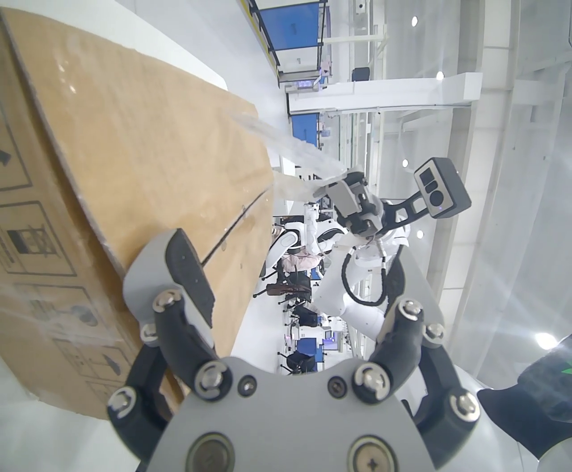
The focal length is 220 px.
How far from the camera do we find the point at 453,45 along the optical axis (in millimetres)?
3816

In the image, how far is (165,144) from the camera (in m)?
0.114

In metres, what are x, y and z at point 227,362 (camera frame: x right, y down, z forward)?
(-0.020, 0.039, 0.064)

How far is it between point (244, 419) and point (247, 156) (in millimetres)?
243

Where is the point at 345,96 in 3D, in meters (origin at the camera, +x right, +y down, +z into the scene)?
(1.277, -3.381, 5.085)

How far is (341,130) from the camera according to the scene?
250.52 inches

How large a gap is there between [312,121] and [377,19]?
8.635 ft

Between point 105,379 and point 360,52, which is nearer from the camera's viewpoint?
point 105,379

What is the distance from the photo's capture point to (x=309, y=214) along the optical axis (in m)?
1.830

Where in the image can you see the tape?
(286, 139)

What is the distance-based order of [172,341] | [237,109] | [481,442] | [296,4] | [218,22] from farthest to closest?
[296,4] → [218,22] → [481,442] → [237,109] → [172,341]

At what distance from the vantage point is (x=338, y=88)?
507.8 cm

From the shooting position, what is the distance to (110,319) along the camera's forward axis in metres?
0.094

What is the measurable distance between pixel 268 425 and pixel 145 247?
8.0cm

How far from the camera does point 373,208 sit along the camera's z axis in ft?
0.824

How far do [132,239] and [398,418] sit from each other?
0.112m

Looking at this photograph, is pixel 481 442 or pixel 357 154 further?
pixel 357 154

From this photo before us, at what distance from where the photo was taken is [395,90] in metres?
4.614
